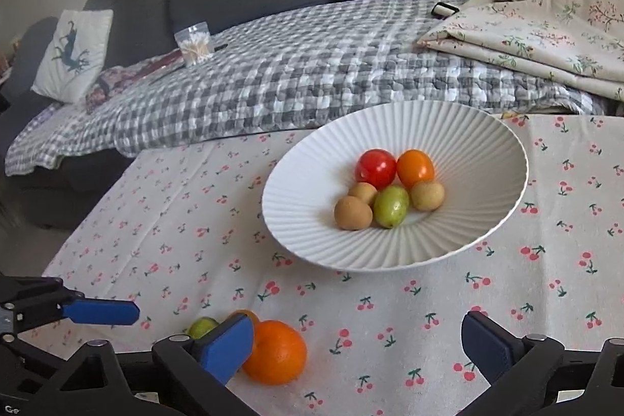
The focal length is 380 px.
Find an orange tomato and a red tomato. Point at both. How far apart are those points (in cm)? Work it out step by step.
Orange tomato: pixel (415, 167), depth: about 30.4 cm
Red tomato: pixel (376, 167), depth: about 31.0 cm
Gap in the image plane: about 3.2 cm
Depth gap = 31.0 - 30.4 = 0.6 cm
Total distance = sqrt(gap in the image plane^2 + depth gap^2) = sqrt(3.2^2 + 0.6^2) = 3.3 cm
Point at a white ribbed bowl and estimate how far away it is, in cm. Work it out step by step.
Position in the image: (480, 160)
Edges: (262, 209), (527, 162)
Size in pixels = sqrt((527 - 262)^2 + (209 - 162)^2) = 269 px
Actual size: about 20.6 cm
Distance = focal length * actual size / size in pixels = 380 * 20.6 / 269 = 29.1 cm
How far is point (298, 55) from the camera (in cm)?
49.2
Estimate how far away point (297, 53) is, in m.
0.501
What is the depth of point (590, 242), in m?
0.238
